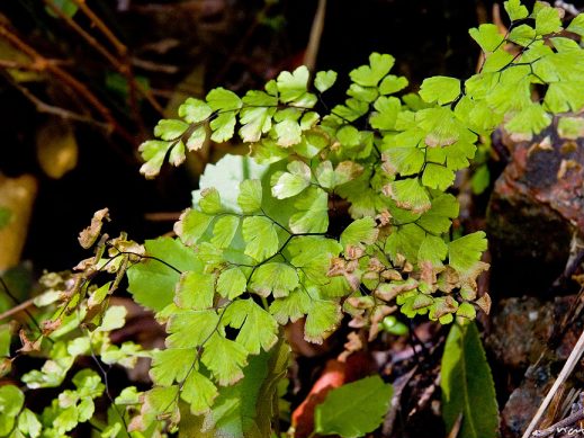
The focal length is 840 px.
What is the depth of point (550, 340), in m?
0.488
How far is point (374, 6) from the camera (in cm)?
68.6
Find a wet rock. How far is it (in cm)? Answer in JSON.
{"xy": [566, 196], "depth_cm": 52.0}
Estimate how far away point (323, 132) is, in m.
0.463
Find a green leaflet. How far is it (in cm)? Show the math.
Location: (353, 409)
Edges: (315, 428), (393, 387)
Apparent size = √((393 − 315)² + (428 − 387)²) = 88 px
True size ≈ 5.3 cm
Distance = focal length × true size / apparent size = 840 × 5.3 / 88 = 50.6 cm
